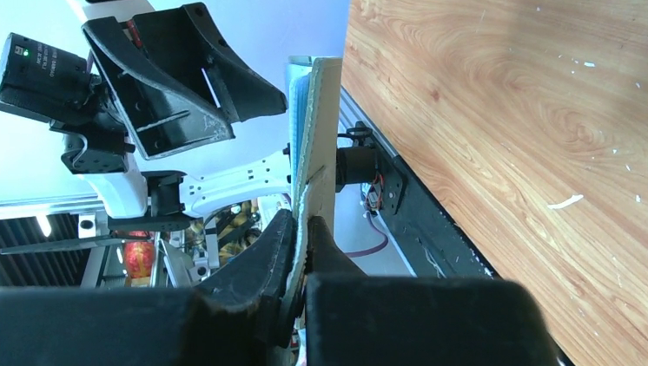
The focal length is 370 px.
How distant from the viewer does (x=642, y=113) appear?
0.242 metres

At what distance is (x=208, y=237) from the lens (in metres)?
1.007

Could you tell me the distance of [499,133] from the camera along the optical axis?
36.3 centimetres

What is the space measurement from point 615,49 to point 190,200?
553 mm

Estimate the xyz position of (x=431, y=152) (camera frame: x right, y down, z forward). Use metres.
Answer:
(0.138, -0.040, 0.482)

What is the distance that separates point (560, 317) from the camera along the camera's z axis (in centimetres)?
31.6

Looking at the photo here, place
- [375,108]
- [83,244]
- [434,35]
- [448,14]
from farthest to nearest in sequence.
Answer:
[83,244] > [375,108] > [434,35] > [448,14]

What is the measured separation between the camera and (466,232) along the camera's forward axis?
429 mm

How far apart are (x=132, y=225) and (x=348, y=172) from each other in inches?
13.80

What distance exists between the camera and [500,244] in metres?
0.376

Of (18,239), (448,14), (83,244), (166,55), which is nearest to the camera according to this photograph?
(166,55)

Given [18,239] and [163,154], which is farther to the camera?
[18,239]

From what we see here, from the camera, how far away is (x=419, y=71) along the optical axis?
1.617 ft

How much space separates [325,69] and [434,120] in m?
0.380

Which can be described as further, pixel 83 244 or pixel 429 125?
pixel 83 244

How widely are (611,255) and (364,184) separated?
1.482 ft

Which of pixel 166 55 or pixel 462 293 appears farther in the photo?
pixel 166 55

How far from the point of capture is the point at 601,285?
280 millimetres

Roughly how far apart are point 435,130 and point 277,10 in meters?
0.440

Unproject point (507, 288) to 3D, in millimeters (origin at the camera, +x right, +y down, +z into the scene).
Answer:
(17, 10, 35)

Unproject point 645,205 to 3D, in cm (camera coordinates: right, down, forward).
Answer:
(21.0, 1.5, 24.5)

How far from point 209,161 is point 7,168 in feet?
1.357

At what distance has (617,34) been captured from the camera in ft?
0.824
